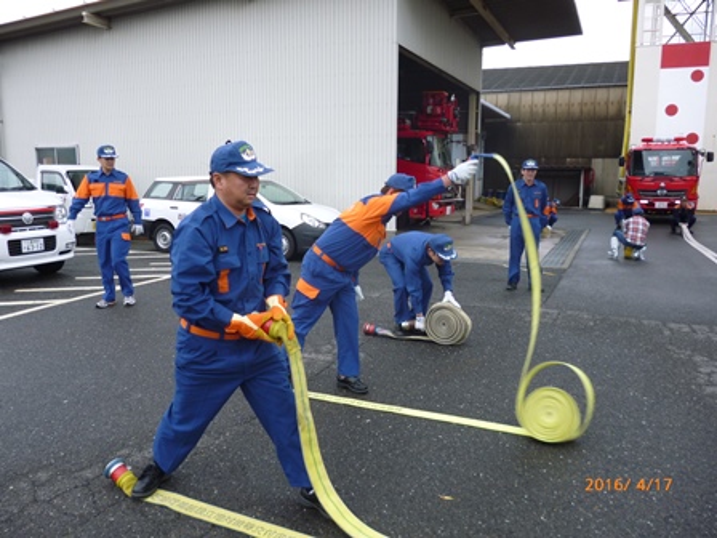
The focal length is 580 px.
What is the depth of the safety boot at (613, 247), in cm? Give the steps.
Opposite edges: (615, 236), (612, 258)
Actual span ≈ 41.2 cm
Span in pixels = √((615 − 612)² + (258 − 236)²) = 22 px
Depth = focal length × actual span ÷ span in pixels = 580 × 41.2 ÷ 22 = 1086.2 cm
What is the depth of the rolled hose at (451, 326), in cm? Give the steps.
Opposite edges: (425, 323), (472, 323)
Actual span ≈ 42.2 cm
Span in pixels = 472 − 425 = 47 px
Depth = focal length × actual span ÷ span in pixels = 580 × 42.2 ÷ 47 = 520.8 cm
